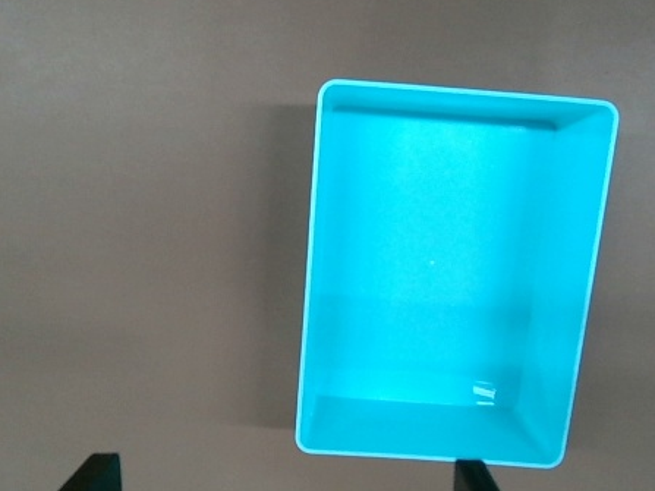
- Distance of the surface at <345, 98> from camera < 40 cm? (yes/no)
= No
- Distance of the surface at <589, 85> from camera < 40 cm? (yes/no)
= No
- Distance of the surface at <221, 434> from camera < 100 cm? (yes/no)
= Yes
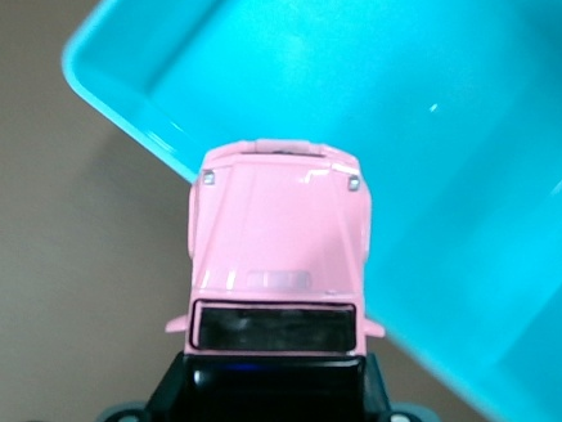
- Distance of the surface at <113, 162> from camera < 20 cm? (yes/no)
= No
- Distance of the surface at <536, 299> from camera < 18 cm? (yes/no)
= No
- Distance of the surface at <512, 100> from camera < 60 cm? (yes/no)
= Yes
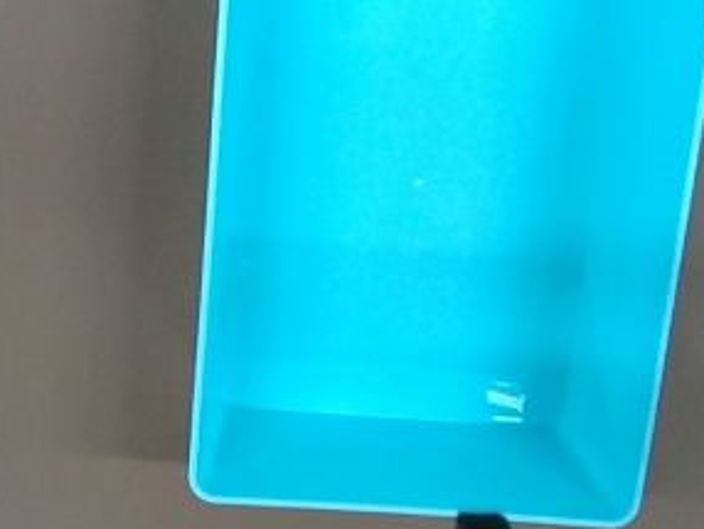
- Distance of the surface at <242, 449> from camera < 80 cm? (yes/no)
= Yes
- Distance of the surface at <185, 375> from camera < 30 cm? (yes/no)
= No
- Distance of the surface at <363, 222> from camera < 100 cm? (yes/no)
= Yes
